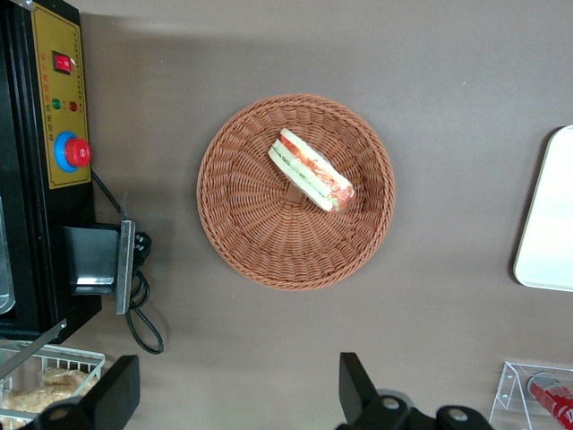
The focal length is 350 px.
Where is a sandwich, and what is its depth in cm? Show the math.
Position in the image: (311, 171)
Edge pixels: (296, 186), (324, 157)
Span in pixels = sqrt((324 - 296)**2 + (186 - 157)**2) = 40 px
Actual span ~ 5.3 cm
Depth = focal length * actual span / span in pixels = 350 * 5.3 / 40 = 46.4 cm
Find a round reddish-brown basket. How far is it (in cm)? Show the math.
Position in the image: (243, 225)
Edge pixels: (196, 192), (395, 192)
Span in pixels = 395 - 196 = 199 px
Actual span ~ 29.4 cm
Depth = focal length * actual span / span in pixels = 350 * 29.4 / 199 = 51.7 cm
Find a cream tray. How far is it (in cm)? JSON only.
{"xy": [548, 225], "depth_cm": 56.4}
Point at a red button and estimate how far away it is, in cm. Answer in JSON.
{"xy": [72, 152], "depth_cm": 49.5}
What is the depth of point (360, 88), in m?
0.530
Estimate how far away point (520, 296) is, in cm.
59.4
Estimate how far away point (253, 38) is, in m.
0.520
